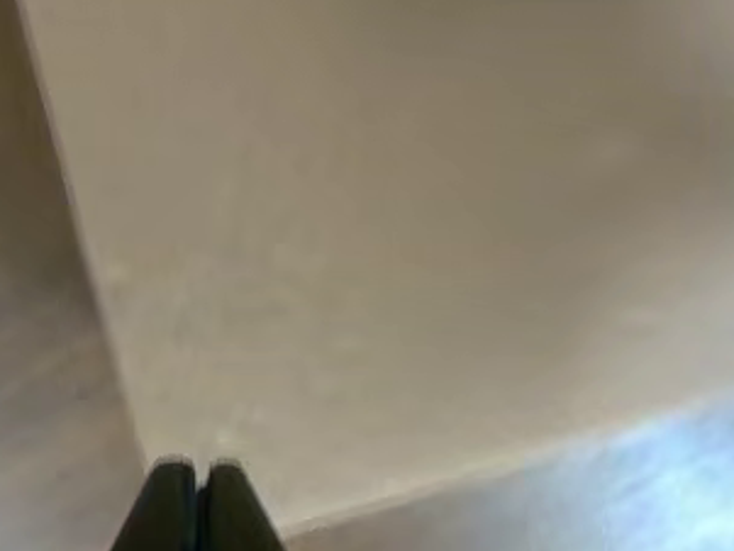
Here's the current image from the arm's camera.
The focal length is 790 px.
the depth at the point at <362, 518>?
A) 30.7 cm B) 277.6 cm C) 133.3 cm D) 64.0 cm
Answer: A
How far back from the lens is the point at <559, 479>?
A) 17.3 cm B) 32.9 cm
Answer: B
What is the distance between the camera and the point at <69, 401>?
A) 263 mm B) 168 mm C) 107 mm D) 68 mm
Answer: A
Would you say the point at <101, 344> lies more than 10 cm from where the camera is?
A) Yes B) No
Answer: A
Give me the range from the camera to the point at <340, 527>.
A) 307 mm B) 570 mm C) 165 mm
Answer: A
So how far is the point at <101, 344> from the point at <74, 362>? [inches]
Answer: 0.4 in
